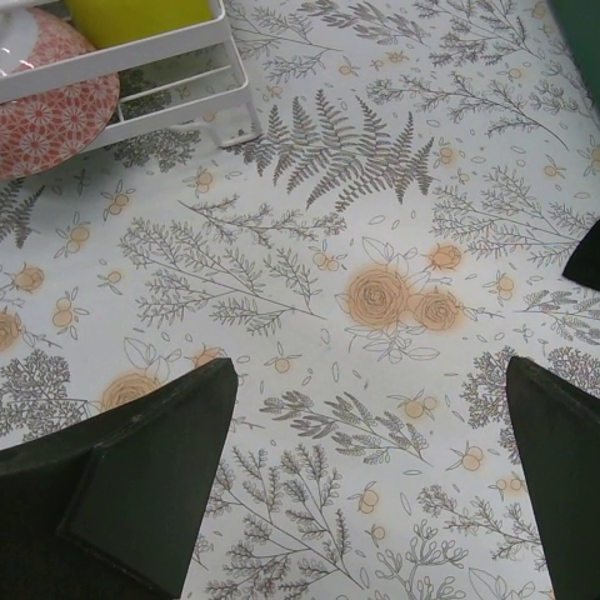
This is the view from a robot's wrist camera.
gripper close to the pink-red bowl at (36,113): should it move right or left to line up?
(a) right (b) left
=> b
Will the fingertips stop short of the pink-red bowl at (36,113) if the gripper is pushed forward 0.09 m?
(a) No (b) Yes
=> b
